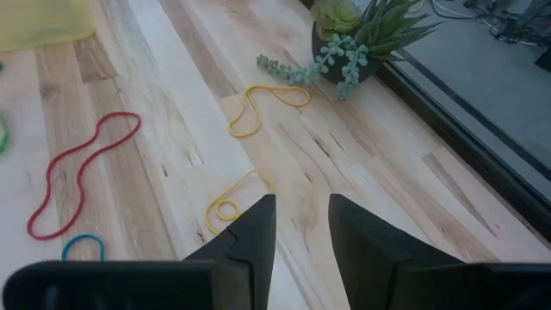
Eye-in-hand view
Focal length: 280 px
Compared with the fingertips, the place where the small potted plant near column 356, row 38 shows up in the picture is higher.
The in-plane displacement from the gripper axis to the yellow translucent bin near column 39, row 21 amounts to 29.6 centimeters left and 9.0 centimeters up.
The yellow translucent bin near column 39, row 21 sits 41.1 centimeters from the gripper's fingertips.
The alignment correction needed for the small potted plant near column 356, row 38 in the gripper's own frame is 7.8 centimeters right and 7.0 centimeters up.
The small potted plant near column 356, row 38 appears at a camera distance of 31.3 centimeters.
